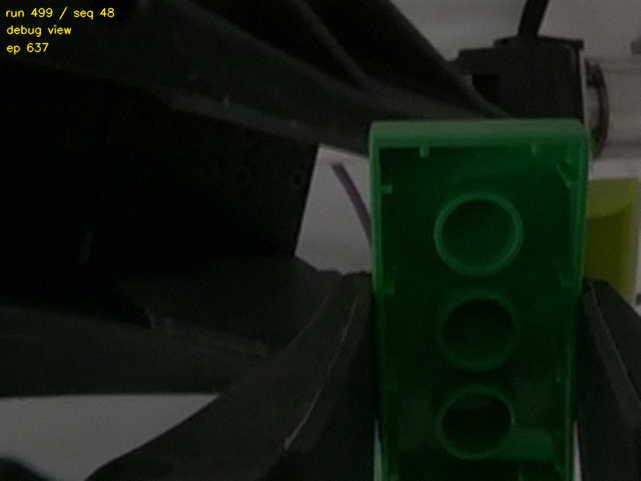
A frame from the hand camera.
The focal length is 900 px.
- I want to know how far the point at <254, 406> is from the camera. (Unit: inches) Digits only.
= 3.7
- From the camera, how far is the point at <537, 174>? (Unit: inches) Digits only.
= 5.1
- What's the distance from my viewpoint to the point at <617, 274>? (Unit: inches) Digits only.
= 5.9
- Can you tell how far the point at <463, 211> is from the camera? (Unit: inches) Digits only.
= 5.2
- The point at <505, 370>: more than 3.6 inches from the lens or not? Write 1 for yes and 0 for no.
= 1
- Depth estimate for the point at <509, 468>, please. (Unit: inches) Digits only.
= 5.6
